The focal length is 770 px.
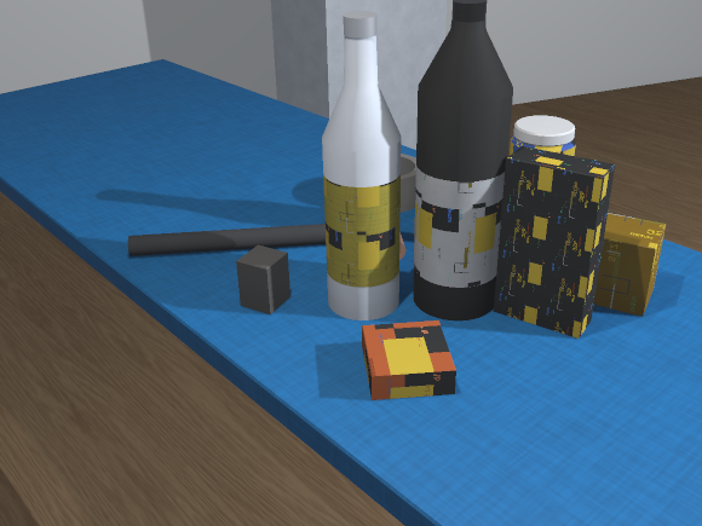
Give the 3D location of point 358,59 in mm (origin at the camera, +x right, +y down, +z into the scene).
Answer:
(7, -182, 679)

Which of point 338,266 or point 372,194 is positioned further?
point 338,266

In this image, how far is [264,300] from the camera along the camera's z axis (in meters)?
0.80

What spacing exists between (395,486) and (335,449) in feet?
0.22

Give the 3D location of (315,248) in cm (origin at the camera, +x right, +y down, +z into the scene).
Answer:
(-4.3, -1.8, 92.7)

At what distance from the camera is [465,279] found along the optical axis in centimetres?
76.3

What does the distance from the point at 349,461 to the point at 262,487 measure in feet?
3.91

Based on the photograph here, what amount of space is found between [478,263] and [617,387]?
171 millimetres

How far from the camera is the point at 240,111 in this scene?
1.38 meters

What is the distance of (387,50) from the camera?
2606 millimetres

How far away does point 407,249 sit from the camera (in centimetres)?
92.0

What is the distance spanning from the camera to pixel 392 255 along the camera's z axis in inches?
30.26

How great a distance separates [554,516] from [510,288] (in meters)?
0.26

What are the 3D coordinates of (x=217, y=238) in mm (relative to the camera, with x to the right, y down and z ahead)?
(-159, -29, 909)

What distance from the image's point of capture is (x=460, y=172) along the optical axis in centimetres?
70.6

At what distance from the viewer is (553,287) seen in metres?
0.75

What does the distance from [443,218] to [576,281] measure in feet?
0.46

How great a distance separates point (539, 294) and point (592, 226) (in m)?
0.10

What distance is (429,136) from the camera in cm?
70.6
